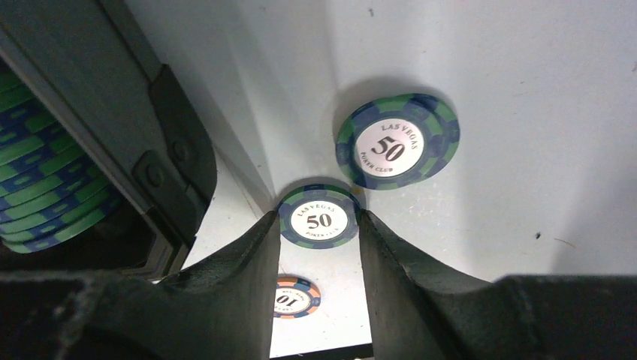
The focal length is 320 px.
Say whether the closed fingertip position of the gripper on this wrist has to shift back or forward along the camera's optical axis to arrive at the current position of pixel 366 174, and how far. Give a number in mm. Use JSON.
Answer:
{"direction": "back", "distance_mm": 22}

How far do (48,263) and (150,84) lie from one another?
2.62 inches

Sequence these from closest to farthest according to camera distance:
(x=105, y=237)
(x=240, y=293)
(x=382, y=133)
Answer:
(x=240, y=293), (x=105, y=237), (x=382, y=133)

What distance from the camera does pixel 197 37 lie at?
0.330ft

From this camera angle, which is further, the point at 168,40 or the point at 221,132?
the point at 221,132

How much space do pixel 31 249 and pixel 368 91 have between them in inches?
4.35

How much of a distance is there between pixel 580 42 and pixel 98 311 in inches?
5.58

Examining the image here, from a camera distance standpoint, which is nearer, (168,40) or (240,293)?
(240,293)

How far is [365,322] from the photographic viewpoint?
0.705 ft

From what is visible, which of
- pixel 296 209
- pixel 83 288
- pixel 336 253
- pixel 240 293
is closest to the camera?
pixel 83 288

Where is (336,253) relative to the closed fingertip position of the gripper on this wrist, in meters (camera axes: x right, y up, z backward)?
(0.009, -0.020, -0.018)

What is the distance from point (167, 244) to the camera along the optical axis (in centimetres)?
8.5

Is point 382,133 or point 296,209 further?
point 296,209

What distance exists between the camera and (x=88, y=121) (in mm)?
64

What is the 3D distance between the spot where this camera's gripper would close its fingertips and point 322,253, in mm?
27

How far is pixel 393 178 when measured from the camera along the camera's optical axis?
0.426 ft

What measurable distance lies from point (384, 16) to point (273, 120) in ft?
0.167

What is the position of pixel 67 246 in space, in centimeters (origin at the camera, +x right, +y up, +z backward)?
(-7.9, -2.0, -9.9)

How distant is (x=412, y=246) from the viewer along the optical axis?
3.95 inches

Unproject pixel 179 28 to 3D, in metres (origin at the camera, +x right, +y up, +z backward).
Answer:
(-0.044, 0.047, -0.099)

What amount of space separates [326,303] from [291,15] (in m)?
0.162

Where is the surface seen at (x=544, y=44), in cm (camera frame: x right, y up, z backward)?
(7.3, 4.5, -10.5)

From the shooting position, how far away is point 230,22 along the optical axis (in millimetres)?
98

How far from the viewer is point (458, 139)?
12.3 centimetres

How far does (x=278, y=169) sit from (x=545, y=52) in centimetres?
10.3

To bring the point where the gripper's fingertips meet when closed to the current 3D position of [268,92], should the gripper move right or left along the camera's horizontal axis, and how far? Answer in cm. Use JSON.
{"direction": "left", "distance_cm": 1.8}

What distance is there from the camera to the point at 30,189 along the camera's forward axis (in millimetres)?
79
